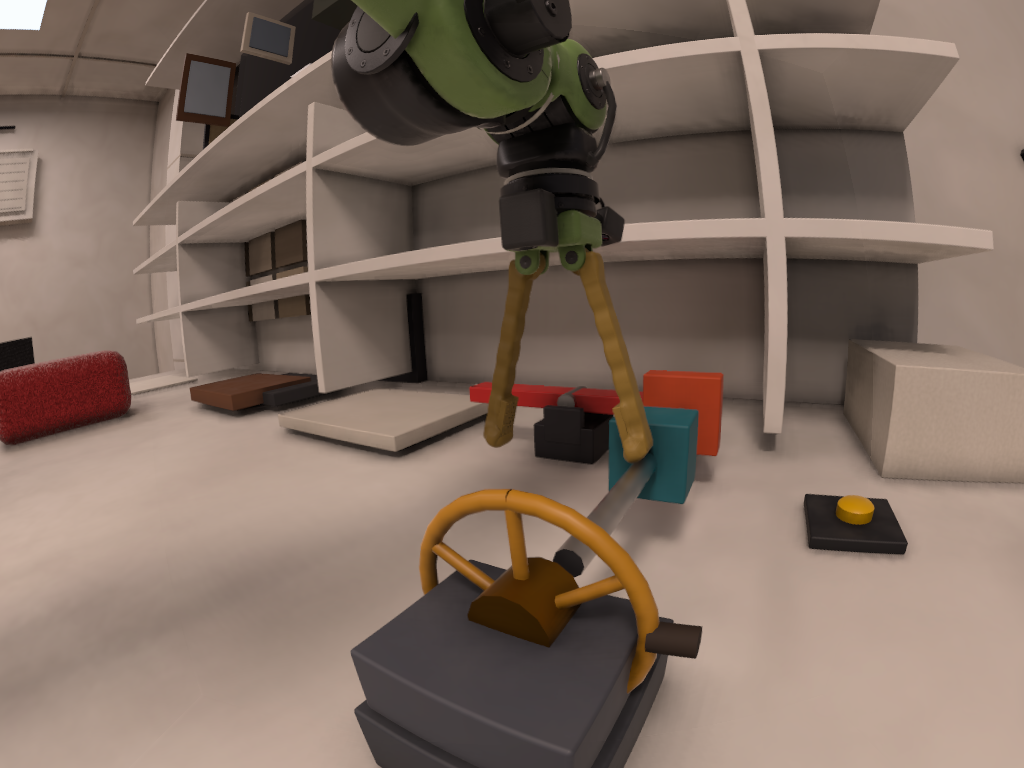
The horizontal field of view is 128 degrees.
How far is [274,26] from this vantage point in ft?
3.84

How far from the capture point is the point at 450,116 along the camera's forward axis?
0.21 meters

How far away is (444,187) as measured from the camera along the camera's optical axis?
41.66 inches

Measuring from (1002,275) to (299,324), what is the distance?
2.05 metres

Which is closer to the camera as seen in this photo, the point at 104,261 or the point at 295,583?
the point at 295,583

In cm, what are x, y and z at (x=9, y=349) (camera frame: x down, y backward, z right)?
(-18.6, -139.5, -270.5)

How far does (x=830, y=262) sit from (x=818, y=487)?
0.49 meters

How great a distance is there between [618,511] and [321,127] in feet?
3.26

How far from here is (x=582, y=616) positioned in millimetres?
161

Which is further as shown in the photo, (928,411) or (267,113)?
(267,113)

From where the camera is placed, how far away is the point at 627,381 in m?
0.29

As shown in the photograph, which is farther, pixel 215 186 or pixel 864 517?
pixel 215 186

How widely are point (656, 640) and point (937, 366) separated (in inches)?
19.01

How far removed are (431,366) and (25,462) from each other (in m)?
1.01

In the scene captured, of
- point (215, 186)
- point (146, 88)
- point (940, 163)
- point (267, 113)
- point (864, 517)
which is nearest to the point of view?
point (864, 517)

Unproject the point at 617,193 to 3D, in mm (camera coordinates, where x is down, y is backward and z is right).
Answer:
(-383, -853, 212)

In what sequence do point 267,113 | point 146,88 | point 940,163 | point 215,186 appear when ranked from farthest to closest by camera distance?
point 146,88
point 215,186
point 267,113
point 940,163

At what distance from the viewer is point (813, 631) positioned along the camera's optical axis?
213 mm

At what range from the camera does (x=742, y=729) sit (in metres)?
0.16

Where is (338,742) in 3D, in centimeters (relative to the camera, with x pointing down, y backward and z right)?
(17.6, -16.7, -8.5)

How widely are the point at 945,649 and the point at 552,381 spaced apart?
888mm

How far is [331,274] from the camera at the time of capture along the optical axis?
853 millimetres

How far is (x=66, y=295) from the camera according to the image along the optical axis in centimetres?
231.7
